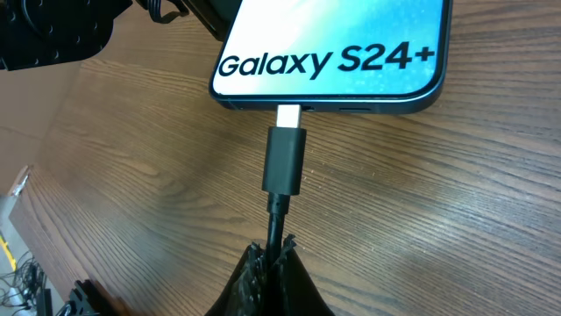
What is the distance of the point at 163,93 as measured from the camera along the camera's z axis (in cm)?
49.5

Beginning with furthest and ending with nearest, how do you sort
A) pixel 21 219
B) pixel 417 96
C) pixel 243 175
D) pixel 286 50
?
pixel 21 219, pixel 243 175, pixel 286 50, pixel 417 96

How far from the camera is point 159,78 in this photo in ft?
1.693

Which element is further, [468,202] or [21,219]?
[21,219]

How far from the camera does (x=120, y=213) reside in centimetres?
46.4

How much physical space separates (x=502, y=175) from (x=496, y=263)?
0.069 m

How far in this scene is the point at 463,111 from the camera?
25.3 centimetres

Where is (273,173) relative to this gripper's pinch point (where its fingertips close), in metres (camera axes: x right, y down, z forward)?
(-0.001, -0.030, -0.006)

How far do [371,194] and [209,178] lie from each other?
0.702 ft

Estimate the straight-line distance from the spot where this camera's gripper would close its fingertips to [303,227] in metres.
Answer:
0.209

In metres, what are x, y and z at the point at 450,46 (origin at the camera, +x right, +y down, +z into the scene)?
(0.168, -0.107, 0.275)

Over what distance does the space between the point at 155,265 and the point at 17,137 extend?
611 mm

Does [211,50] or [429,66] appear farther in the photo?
[211,50]

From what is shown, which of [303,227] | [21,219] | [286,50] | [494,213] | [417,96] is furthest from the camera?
[21,219]

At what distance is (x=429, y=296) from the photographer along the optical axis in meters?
0.229

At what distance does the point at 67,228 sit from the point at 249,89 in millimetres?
611

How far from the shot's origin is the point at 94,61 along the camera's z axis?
2.237ft

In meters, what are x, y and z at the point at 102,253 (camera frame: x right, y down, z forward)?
(-0.285, 0.157, 0.460)

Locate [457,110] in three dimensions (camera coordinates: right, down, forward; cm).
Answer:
(16.3, -4.2, 25.6)

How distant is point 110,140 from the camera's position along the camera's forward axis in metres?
0.542

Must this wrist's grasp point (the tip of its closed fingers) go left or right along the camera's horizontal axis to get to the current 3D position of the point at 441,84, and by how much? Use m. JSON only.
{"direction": "right", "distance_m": 0.041}

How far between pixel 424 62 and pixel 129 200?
19.20 inches

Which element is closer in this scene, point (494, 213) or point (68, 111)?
point (494, 213)

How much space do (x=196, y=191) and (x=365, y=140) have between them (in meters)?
0.233

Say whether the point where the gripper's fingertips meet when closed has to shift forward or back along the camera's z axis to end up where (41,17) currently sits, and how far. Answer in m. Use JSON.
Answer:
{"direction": "forward", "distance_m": 0.062}

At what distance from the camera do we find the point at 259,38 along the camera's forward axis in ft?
0.332

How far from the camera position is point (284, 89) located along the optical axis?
0.089 metres
